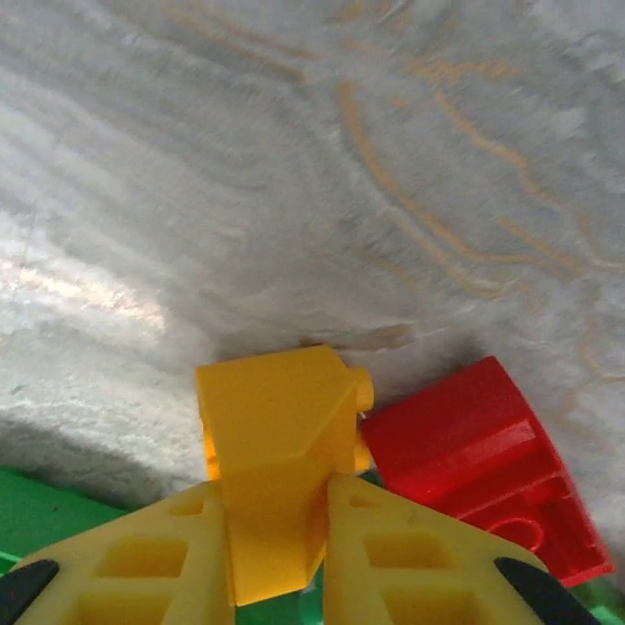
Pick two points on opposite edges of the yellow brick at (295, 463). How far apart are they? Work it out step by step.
True span ≈ 4.2 cm
Endpoints: (277, 354), (314, 574)
Span in the image = sqrt((314 - 277)^2 + (574 - 354)^2) = 223 px
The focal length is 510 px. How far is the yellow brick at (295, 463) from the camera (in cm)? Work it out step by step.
Depth = focal length * true span / span in the image = 510 * 4.2 / 223 = 9.6 cm
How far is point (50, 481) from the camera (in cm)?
12.2
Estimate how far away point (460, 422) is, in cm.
9.9
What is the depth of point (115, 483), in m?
0.123
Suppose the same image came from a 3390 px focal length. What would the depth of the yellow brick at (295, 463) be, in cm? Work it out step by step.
Depth = focal length * true span / span in the image = 3390 * 4.2 / 223 = 63.8 cm
